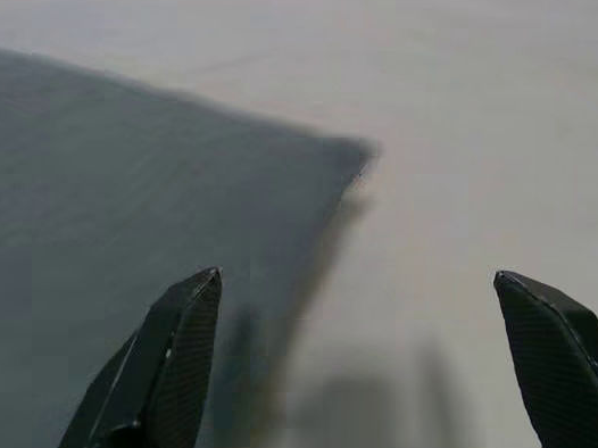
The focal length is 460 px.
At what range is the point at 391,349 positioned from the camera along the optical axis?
199 millimetres

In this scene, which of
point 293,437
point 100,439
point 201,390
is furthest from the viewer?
point 293,437

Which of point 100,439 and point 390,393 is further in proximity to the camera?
point 390,393

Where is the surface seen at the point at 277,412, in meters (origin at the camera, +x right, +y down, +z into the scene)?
(-0.008, 0.076, 0.187)

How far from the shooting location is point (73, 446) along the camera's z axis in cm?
6.5

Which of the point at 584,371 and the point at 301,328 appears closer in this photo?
the point at 584,371

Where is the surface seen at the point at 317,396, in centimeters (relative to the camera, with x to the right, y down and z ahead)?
(0.8, 7.1, 19.1)

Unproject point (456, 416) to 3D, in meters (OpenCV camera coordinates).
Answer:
(0.063, 0.077, 0.182)

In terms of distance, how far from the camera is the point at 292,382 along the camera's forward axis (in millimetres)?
193

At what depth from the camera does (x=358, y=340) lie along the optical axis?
0.202 meters

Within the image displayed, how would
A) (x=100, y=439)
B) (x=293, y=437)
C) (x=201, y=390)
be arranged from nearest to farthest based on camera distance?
(x=100, y=439) → (x=201, y=390) → (x=293, y=437)

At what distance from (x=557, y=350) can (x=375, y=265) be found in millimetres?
138

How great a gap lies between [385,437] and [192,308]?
0.128 metres

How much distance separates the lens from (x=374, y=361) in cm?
19.7

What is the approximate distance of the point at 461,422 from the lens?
18.1 cm

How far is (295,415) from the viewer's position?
7.36 inches

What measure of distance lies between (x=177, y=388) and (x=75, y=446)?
19 millimetres

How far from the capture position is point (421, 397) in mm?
188

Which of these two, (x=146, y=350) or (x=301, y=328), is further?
(x=301, y=328)

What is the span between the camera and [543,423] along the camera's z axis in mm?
86
